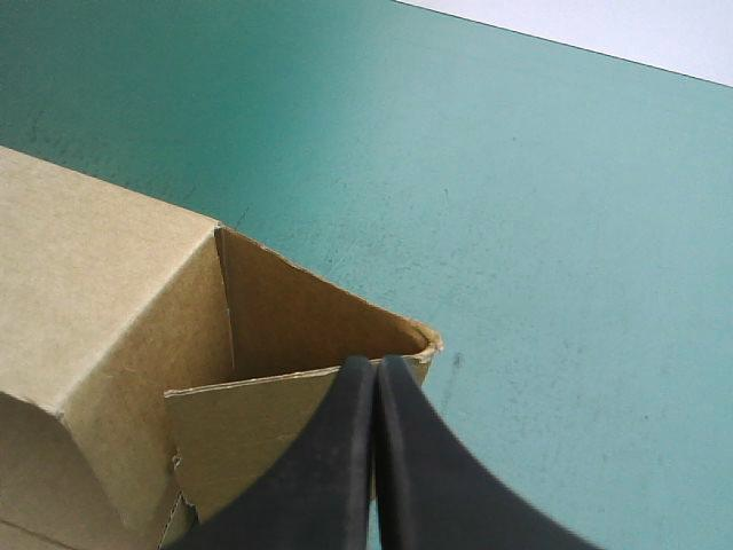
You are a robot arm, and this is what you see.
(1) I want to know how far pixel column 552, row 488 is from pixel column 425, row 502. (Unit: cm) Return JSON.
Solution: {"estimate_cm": 33.7}
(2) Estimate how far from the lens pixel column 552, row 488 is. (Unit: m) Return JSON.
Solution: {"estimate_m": 0.363}
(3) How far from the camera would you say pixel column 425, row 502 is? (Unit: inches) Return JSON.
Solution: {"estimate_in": 2.7}
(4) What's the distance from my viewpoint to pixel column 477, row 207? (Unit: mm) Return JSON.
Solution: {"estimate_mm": 465}
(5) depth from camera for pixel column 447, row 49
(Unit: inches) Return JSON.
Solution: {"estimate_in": 21.8}
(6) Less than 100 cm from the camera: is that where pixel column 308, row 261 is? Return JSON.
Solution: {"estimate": true}
